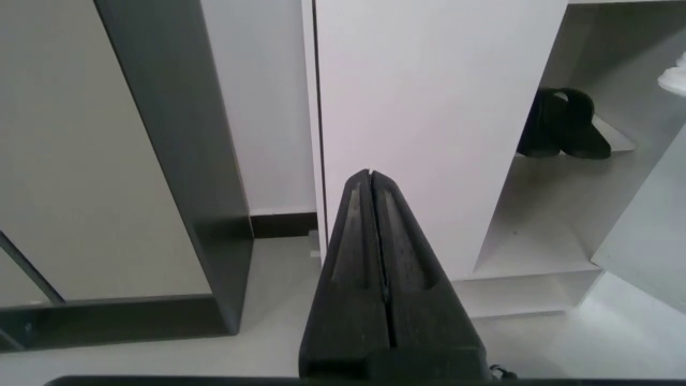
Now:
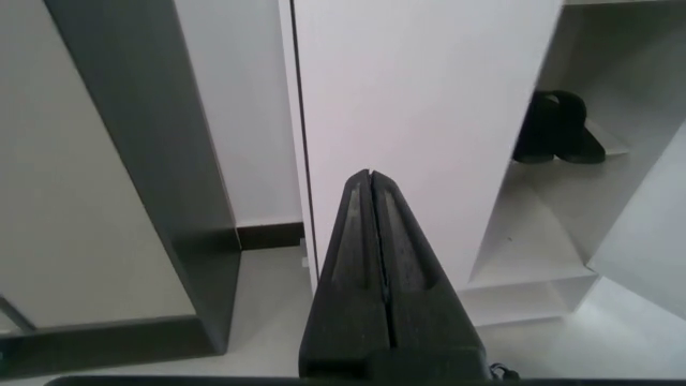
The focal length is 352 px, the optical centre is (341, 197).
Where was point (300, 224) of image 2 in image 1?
[313, 214]
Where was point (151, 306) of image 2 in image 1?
[170, 285]
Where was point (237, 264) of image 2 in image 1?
[249, 251]
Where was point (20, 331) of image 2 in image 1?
[50, 303]
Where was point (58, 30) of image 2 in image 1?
[99, 24]
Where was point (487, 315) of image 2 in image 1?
[490, 307]
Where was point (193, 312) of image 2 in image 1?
[210, 292]
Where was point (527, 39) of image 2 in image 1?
[533, 37]
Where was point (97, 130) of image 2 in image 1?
[128, 116]
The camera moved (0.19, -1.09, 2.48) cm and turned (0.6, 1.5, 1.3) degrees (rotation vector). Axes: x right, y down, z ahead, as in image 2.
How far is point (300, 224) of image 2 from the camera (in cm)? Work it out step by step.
Match in image 1: (313, 214)
Lens distortion: small
Without the rotation = (313, 214) rotated by (-0.6, -1.5, -1.3) degrees = (304, 218)
Parallax in y = 218 − 224 = -6 px, too small to triangulate
Depth ≈ 84.1 cm
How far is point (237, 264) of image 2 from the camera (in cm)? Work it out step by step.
Match in image 1: (249, 251)
Lens distortion: small
Without the rotation = (249, 251) rotated by (-0.6, -1.5, -1.3) degrees = (240, 257)
Parallax in y = 257 − 264 = -7 px, too small to triangulate
Depth ≈ 80.4 cm
